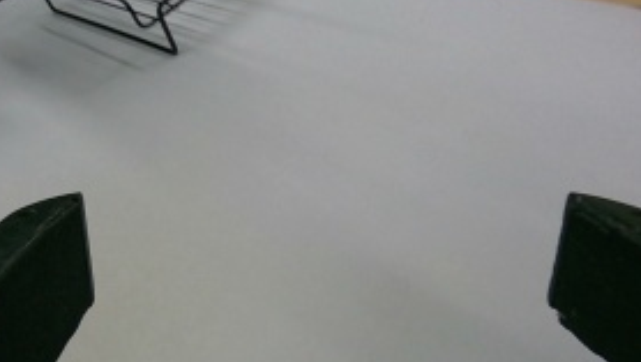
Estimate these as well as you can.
What's the additional depth of the surface at (x=176, y=116) compared with the surface at (x=566, y=107) in mm? Reply in plain English.
It's 47 millimetres deeper.
Estimate how far from the lens the surface at (x=54, y=293) is. [mm] Reply in plain English.
It's about 74 millimetres away.
what is distance between the surface at (x=109, y=277) and the surface at (x=418, y=300)
[mm] Reply in plain English.
Looks like 153 millimetres.
Report the depth value at the surface at (x=390, y=261). [mm] Reply in plain English.
The depth is 233 millimetres.
The surface at (x=582, y=12) and the surface at (x=109, y=277): which is further from the camera? Reply in plain English.
The surface at (x=582, y=12) is further.
Work out how far the surface at (x=54, y=293) is from the surface at (x=176, y=116). [mm] Reply in plain English.
About 271 millimetres apart.
How far into the scene is the surface at (x=418, y=300), counting from the camera in mm? Reply in plain English.
It's 219 millimetres away.
